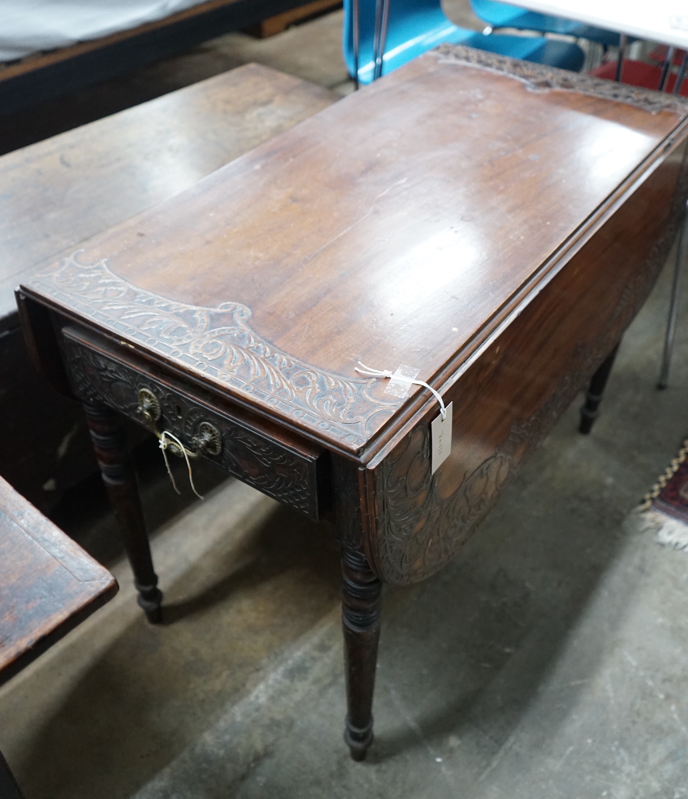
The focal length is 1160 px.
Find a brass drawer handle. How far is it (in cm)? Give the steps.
Pixel: (199, 440)
Edge pixels: (138, 403), (219, 454)
Size in the image = √((219 − 138)² + (454 − 403)²) = 96 px
Real size ≈ 13.7 cm
Depth = focal length × real size ÷ size in the image = 1160 × 13.7 ÷ 96 = 165.5 cm
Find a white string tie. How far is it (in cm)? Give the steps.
Pixel: (401, 380)
Edge pixels: (358, 362), (446, 408)
Size in the image = √((446 − 358)² + (408 − 362)²) = 99 px
Real size ≈ 13.4 cm
Depth = focal length × real size ÷ size in the image = 1160 × 13.4 ÷ 99 = 157.0 cm
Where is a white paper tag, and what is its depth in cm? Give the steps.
Pixel: (441, 439)
Edge pixels: (433, 474), (449, 403)
Size in the image = √((449 − 433)² + (474 − 403)²) = 73 px
Real size ≈ 10.0 cm
Depth = focal length × real size ÷ size in the image = 1160 × 10.0 ÷ 73 = 158.9 cm
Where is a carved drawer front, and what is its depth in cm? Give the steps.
Pixel: (194, 422)
Edge pixels: (62, 346), (321, 497)
Size in the image = √((321 − 62)² + (497 − 346)²) = 300 px
Real size ≈ 42.4 cm
Depth = focal length × real size ÷ size in the image = 1160 × 42.4 ÷ 300 = 163.9 cm
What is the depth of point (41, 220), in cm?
222.5
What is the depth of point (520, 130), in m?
2.071
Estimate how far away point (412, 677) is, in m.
2.117
